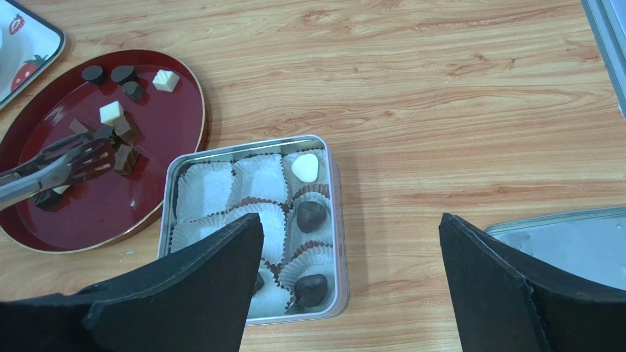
Is the white heart near column 307, row 167 leftward or rightward of the gripper? Answer: Left, I think.
Nearer to the end effector: the dark red plate near column 92, row 216 or the grey tin near column 337, row 231? Answer: The nearer one: the grey tin.
would 0.077 meters of forward travel leave the gripper short of the white heart near column 307, row 167 Answer: yes
